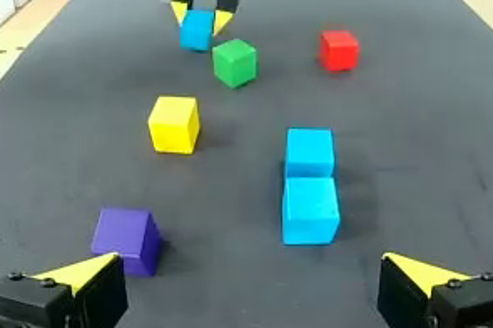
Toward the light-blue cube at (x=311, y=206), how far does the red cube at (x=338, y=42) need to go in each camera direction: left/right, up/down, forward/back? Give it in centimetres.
4.6 cm left, 13.1 cm down, 13.5 cm back

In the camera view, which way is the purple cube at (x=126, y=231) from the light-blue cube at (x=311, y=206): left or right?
Left

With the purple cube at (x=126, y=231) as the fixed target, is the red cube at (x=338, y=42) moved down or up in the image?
Down

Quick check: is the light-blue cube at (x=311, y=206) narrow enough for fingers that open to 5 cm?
Yes

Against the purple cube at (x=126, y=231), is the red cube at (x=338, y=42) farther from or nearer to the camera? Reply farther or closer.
Farther

